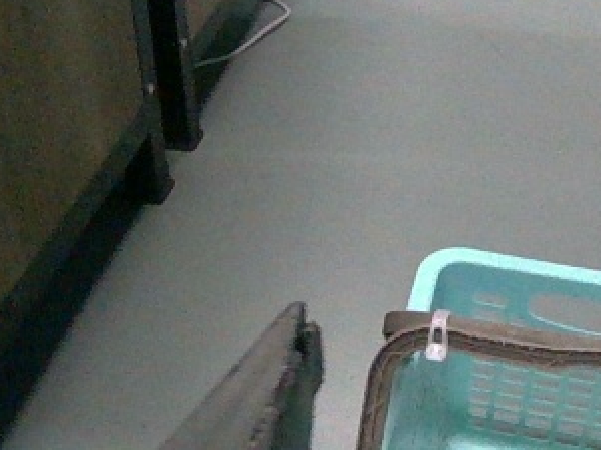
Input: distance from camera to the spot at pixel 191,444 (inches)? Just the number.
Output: 3.0
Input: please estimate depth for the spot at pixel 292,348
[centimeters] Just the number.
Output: 9.1
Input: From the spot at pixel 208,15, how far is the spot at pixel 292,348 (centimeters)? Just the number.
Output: 115.0
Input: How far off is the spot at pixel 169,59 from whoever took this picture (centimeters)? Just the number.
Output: 106.2
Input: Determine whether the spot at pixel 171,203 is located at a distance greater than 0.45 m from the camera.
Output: Yes
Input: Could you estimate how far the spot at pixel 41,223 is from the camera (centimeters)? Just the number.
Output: 75.6
